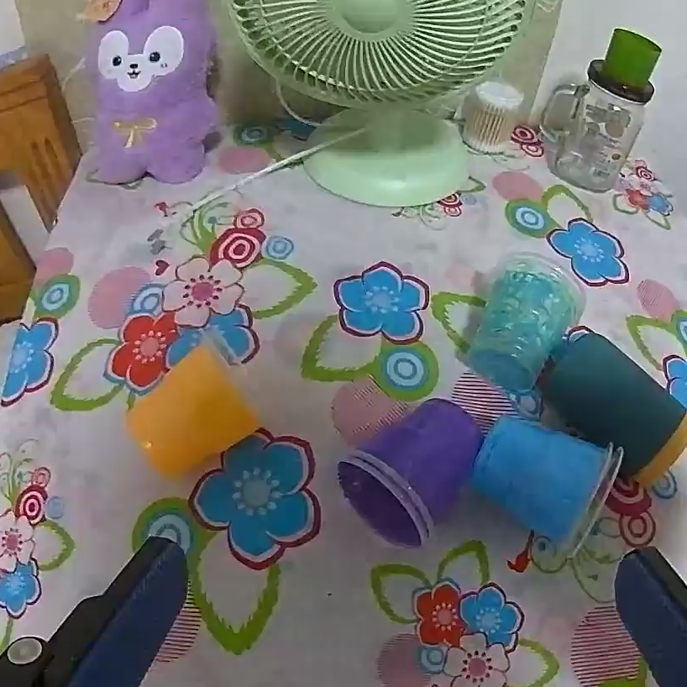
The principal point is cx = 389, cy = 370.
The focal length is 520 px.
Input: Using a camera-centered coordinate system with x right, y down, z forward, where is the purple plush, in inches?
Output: -8.8, -12.3, 14.1
